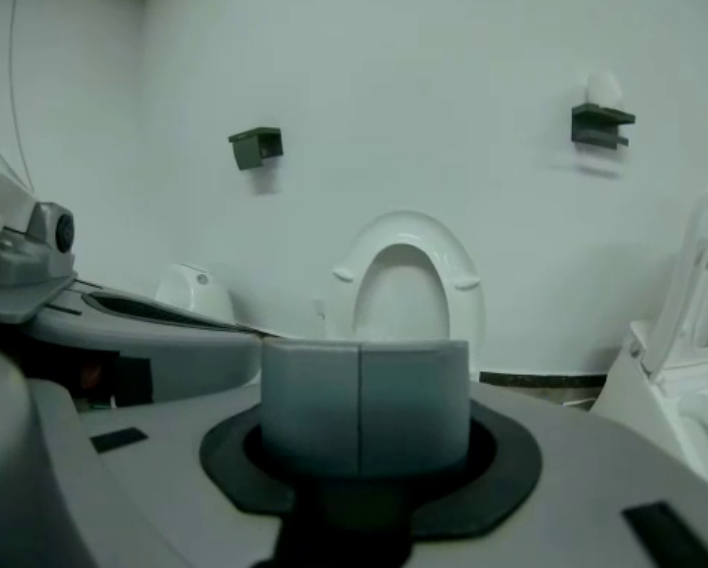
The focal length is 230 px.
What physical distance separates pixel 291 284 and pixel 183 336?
1.000 meters

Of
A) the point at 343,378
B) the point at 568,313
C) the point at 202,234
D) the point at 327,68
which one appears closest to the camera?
the point at 343,378

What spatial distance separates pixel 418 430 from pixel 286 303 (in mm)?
1124

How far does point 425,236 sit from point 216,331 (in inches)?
15.21

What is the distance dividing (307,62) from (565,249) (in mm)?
1087

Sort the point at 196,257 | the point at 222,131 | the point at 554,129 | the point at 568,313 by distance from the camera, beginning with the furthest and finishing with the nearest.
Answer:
1. the point at 196,257
2. the point at 222,131
3. the point at 568,313
4. the point at 554,129

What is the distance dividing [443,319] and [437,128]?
55.0 cm

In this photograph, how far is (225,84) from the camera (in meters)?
0.681

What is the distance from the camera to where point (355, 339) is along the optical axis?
0.515 meters

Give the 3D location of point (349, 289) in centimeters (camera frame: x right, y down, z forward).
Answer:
(-1.0, 1.3, 49.4)

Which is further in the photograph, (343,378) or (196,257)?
(196,257)

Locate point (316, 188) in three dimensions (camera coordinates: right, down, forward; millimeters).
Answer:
(-142, -349, 781)

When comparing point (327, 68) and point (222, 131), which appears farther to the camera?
point (222, 131)

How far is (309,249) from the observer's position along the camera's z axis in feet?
3.024

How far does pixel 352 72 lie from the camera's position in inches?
21.35

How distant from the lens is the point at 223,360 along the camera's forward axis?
3.70 inches

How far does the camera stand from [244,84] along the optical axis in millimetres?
661

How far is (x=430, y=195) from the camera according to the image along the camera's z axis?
2.156 ft

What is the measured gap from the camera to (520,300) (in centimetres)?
70.2

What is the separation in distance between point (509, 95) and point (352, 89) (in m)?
0.484

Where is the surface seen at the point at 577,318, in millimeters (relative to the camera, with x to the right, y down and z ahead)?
(849, 157, 638)

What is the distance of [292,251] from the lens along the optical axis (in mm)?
955

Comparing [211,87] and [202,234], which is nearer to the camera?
[211,87]
